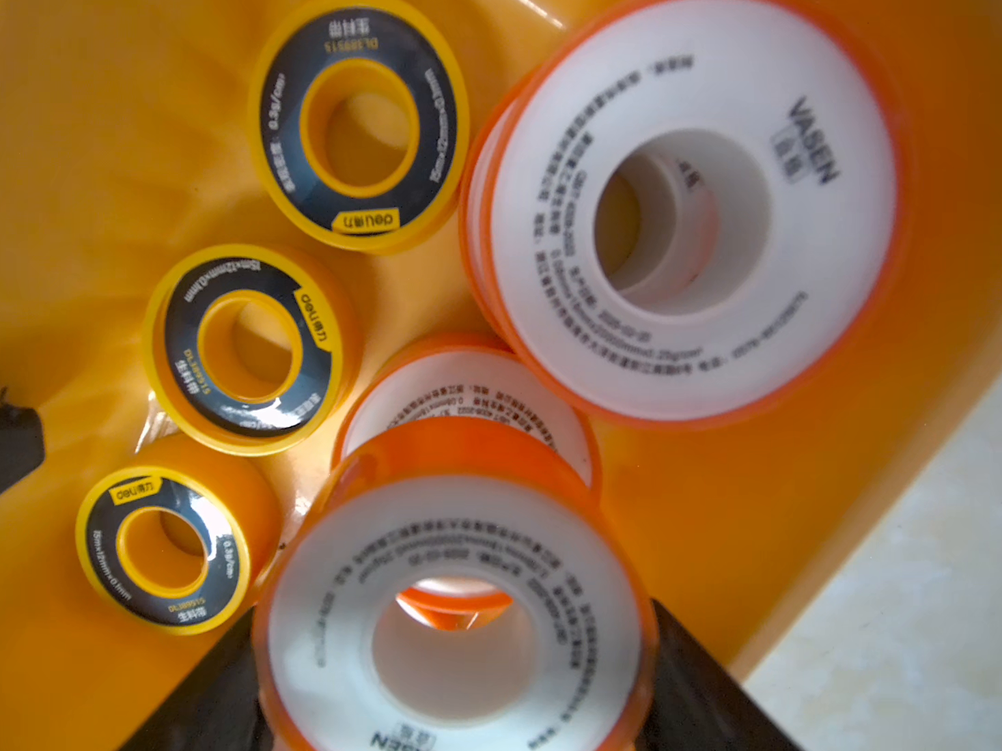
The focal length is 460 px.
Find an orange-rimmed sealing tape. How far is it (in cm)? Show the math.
Position in the image: (399, 704)
Edge pixels: (261, 601), (650, 607)
Apparent size = sqrt((650 - 261)^2 + (607 - 601)^2) = 389 px
Real size: about 7.4 cm
Distance from the camera = focal length * real size / apparent size = 460 * 7.4 / 389 = 8.8 cm
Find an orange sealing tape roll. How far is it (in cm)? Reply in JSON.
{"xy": [248, 332], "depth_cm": 14.2}
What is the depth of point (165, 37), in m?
0.102
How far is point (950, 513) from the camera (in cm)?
15.0
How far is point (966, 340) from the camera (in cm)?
7.5
